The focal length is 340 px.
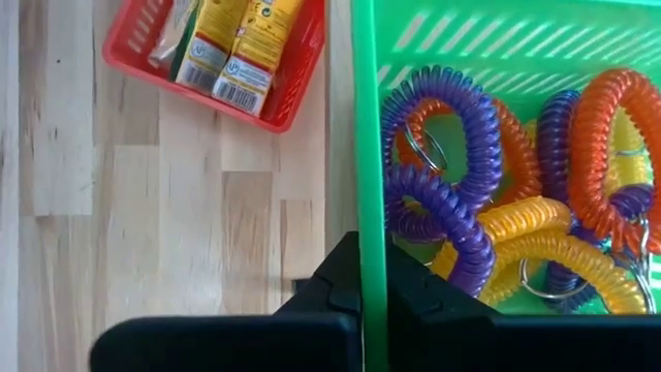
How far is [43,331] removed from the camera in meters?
0.226

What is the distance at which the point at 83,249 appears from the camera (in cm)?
23.2

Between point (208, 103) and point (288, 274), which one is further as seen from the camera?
point (288, 274)

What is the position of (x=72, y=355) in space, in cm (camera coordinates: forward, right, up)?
(23.0, -18.4, -11.8)

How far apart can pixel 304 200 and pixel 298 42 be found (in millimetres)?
116

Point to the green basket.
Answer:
(517, 41)

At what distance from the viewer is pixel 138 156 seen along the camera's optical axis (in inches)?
9.47

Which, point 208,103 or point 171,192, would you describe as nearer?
point 208,103

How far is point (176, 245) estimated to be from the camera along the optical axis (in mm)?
245

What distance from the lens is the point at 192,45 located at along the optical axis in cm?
20.9

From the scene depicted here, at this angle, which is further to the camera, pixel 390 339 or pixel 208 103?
pixel 208 103

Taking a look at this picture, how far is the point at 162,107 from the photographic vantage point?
24.4 centimetres

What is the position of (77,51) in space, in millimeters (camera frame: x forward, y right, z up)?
(233, -183, 95)

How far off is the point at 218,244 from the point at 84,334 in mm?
108

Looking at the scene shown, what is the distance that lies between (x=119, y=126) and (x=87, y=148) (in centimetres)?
2.6

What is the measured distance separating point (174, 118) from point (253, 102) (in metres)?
0.067

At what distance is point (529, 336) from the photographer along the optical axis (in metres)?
0.036

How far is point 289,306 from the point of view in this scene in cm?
6.2
